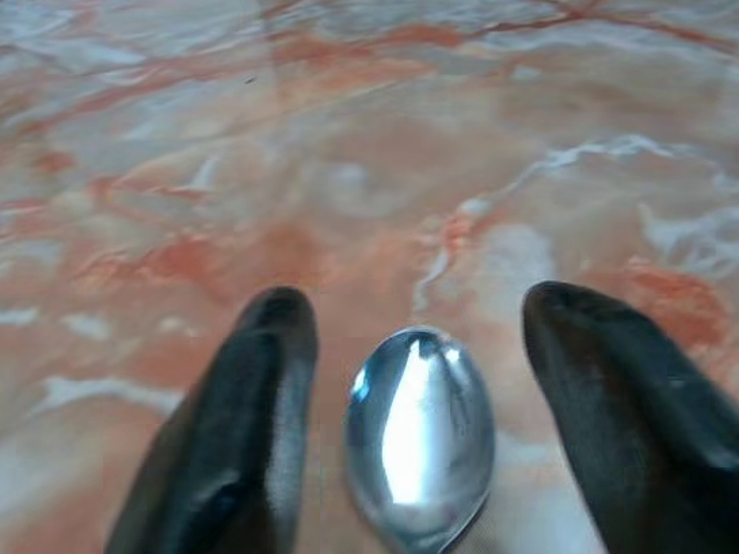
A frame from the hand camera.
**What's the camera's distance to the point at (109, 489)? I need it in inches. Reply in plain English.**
The point at (109, 489) appears at a camera distance of 5.7 inches.

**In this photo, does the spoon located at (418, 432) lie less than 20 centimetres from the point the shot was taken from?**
yes

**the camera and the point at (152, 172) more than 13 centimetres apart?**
yes

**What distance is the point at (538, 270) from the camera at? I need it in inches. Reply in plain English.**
From where the picture was taken, the point at (538, 270) is about 7.6 inches away.

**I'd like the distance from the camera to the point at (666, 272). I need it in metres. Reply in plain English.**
Relative to the camera, the point at (666, 272) sits at a depth of 0.190 metres.

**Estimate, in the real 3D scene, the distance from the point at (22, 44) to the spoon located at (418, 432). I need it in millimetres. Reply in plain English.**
The real-world distance between the point at (22, 44) and the spoon located at (418, 432) is approximately 475 millimetres.

